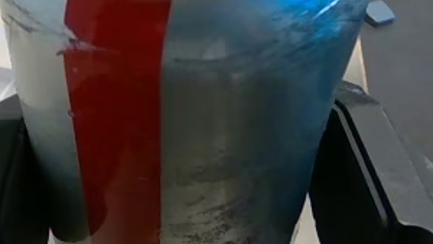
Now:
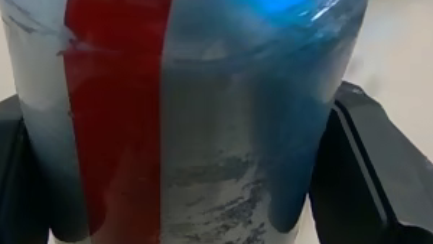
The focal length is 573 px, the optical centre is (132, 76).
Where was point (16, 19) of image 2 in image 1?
on the gripper
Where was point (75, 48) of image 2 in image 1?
on the gripper
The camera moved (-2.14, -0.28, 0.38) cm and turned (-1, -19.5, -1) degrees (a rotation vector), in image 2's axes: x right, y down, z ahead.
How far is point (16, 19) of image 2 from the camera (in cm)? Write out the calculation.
Match in image 1: it moves with the camera, so can't triangulate
Depth by eye ≈ 8.1 cm
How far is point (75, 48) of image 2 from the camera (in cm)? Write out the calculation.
Match in image 1: it moves with the camera, so can't triangulate
Depth by eye ≈ 7.4 cm
